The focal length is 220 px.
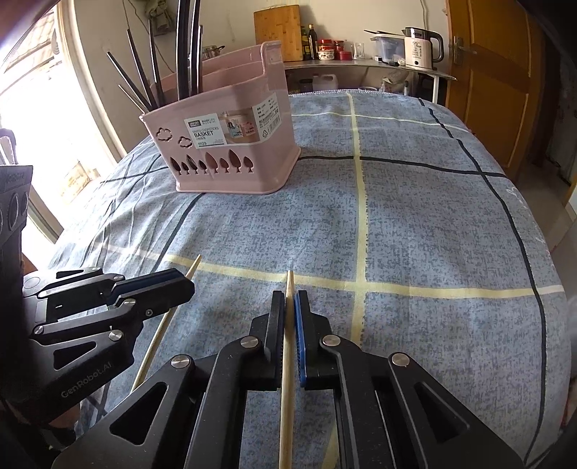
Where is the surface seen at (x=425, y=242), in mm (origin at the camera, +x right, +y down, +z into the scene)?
(101, 0, 140)

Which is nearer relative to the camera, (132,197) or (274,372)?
(274,372)

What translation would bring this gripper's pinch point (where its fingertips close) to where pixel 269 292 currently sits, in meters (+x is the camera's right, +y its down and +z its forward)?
(-0.012, -0.004, 0.011)

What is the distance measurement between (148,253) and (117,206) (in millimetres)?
157

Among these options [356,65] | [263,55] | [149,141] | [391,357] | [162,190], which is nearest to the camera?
[391,357]

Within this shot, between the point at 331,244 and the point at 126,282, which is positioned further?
the point at 331,244

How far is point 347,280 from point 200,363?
0.327ft

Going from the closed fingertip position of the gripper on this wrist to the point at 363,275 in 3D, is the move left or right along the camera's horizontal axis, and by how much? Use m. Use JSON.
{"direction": "right", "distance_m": 0.048}

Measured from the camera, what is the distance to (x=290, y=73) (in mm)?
1104

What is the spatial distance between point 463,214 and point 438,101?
3.861 feet

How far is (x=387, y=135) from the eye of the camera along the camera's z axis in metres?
0.25

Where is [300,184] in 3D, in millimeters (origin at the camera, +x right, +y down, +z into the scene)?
(13, -54, 206)

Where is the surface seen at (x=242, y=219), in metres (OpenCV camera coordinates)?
(-0.038, -0.020, 0.189)

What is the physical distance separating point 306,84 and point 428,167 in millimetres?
1327

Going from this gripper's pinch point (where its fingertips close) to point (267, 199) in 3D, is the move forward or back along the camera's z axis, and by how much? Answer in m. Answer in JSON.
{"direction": "forward", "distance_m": 0.070}

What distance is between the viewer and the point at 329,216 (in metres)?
0.17

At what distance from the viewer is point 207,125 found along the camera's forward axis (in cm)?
16.6

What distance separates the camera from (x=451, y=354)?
9.1 centimetres

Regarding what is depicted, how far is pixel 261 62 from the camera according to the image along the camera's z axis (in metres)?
0.14

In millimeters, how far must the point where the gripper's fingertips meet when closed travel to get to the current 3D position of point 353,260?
53

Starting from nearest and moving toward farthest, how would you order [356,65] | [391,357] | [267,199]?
[391,357] → [267,199] → [356,65]

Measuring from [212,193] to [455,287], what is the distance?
23.9 cm

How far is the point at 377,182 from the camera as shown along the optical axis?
0.626 feet

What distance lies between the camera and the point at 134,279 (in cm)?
11.7

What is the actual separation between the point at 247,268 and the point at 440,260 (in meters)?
0.14

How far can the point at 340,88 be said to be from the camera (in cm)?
116.6
